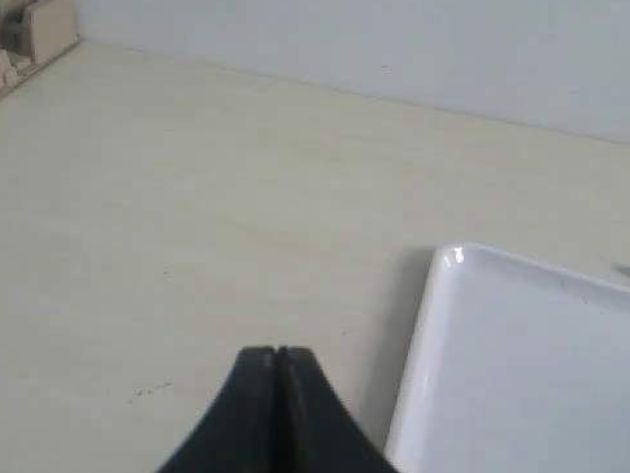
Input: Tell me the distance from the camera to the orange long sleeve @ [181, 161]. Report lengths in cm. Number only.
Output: not in the image
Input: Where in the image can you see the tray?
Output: [551, 395]
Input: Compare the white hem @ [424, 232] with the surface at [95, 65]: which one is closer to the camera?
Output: white hem not found
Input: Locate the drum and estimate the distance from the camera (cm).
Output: no drum in this image
